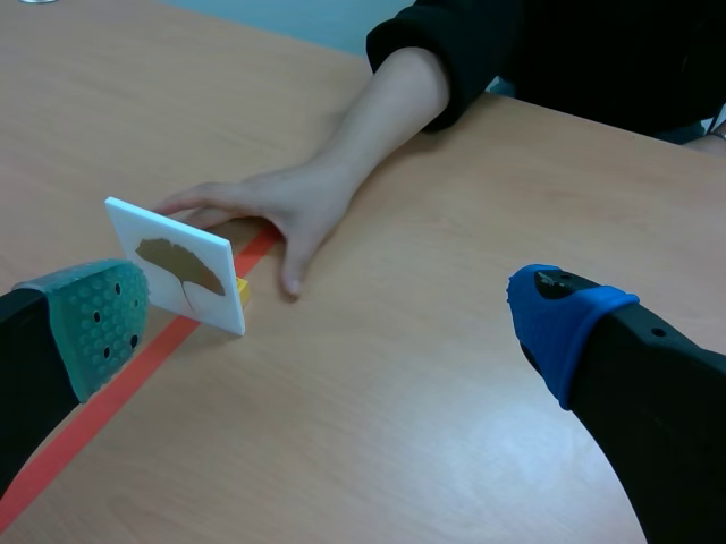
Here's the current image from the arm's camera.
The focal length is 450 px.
(1) Depth-wise, how much farther is the point at (355, 35) than the point at (226, 390), in centimetres? Just the number.
Solution: 72.4
(2) Can you tell if the point at (453, 299) is closer to the camera than the point at (133, 71)? Return a boolean.
Solution: true
(3) If I'm looking through this camera, how far away is the point at (449, 324), in centimetres? Just the number.
Solution: 35.6
(4) So which is further, the point at (680, 459) or the point at (585, 373)?
Solution: point at (585, 373)
(5) Any idea how far the point at (355, 35) is from the point at (449, 324), in centimetres? Just the number.
Solution: 91.0
